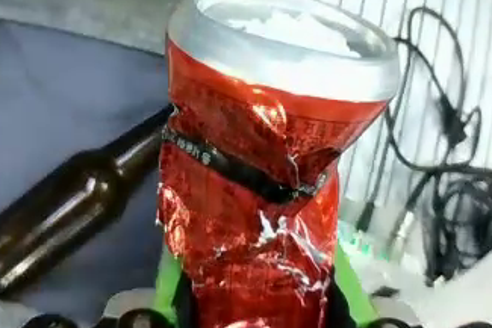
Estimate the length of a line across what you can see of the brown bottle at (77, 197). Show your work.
Real size ≈ 5.3 cm
Edges: (55, 168), (102, 229)
Apparent size = √((102 - 55)² + (229 - 168)²) = 77 px
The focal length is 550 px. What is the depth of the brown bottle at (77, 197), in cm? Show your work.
Depth = focal length × real size / apparent size = 550 × 5.3 / 77 = 37.9 cm
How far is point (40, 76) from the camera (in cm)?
39.5
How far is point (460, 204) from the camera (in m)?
0.636
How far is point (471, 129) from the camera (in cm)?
67.8
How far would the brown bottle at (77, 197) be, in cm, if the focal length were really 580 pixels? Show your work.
Depth = focal length × real size / apparent size = 580 × 5.3 / 77 = 39.9 cm
